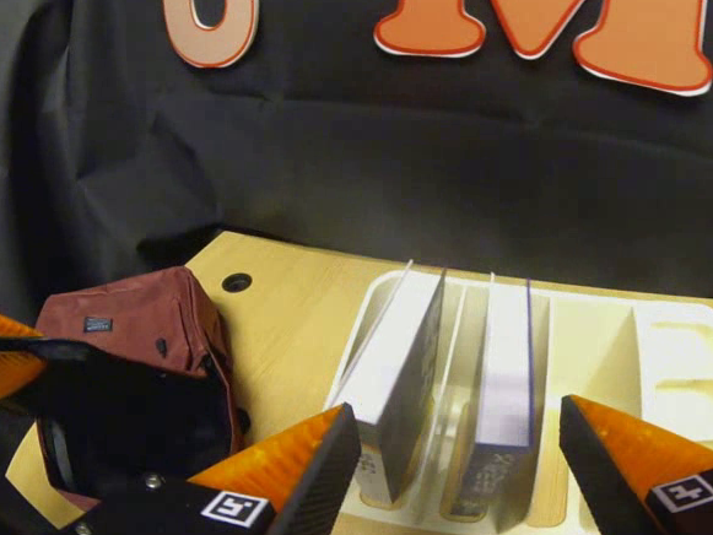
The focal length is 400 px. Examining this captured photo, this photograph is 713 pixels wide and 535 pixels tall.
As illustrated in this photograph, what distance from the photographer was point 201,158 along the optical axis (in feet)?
2.133

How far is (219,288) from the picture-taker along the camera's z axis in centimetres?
67.5

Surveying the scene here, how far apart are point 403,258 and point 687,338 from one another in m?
0.471

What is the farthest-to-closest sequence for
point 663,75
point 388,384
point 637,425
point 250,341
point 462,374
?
point 250,341, point 462,374, point 663,75, point 388,384, point 637,425

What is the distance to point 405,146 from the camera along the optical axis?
479mm

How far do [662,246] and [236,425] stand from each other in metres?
0.615

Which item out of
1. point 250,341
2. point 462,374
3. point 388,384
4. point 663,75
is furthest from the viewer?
point 250,341

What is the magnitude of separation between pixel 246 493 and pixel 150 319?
451mm

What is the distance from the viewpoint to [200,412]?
403mm

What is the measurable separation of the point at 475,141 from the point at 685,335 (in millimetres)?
338

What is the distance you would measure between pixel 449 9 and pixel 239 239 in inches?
25.00

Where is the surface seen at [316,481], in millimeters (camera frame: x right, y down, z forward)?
(-16, 72, 102)

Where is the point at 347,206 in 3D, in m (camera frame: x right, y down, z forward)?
(-0.015, -0.106, 0.610)

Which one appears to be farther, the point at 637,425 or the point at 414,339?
the point at 414,339

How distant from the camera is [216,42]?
17.54 inches

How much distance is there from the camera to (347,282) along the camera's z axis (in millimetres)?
655

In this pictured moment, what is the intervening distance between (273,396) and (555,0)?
23.16 inches

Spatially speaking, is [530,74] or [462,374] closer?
[530,74]

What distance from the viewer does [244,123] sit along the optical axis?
547mm

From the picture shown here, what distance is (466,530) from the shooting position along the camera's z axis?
0.282 m

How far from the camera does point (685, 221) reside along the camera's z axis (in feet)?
1.272

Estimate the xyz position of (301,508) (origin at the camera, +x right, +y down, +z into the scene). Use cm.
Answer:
(-1.9, 7.3, 8.8)
